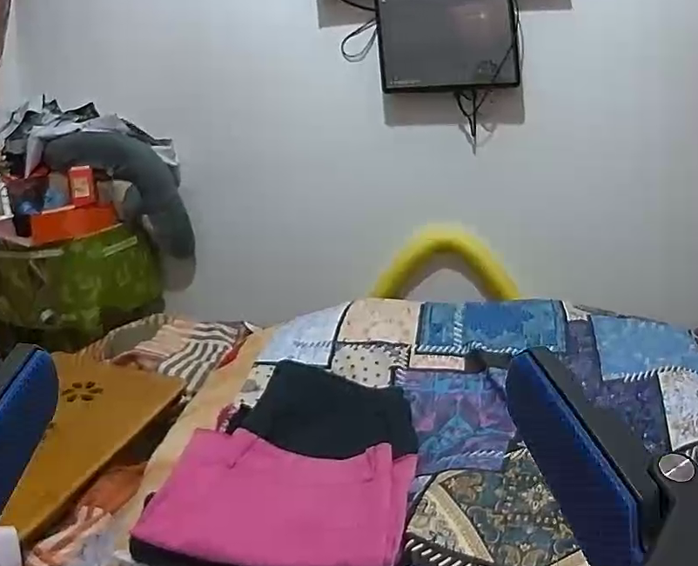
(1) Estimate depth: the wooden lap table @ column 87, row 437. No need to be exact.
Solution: 29 inches.
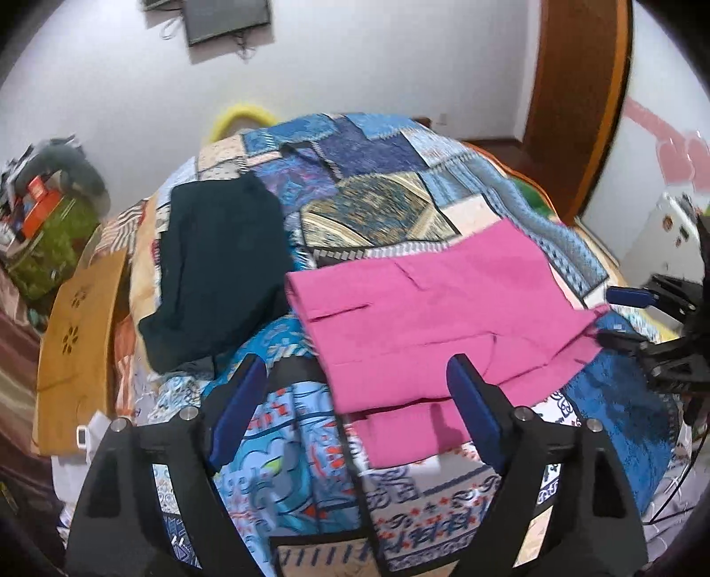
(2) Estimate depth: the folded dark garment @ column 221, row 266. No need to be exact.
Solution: 13 inches.
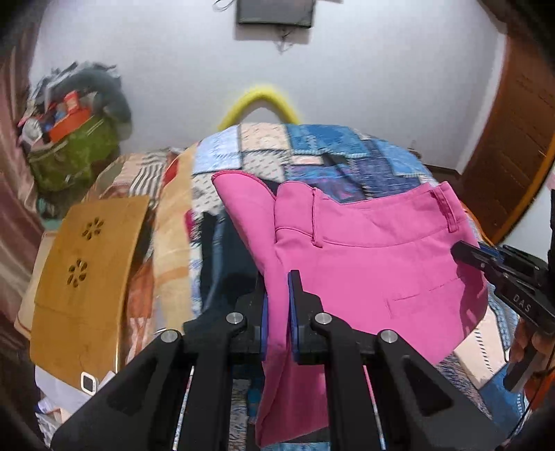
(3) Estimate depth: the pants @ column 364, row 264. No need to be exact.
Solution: 5 inches.
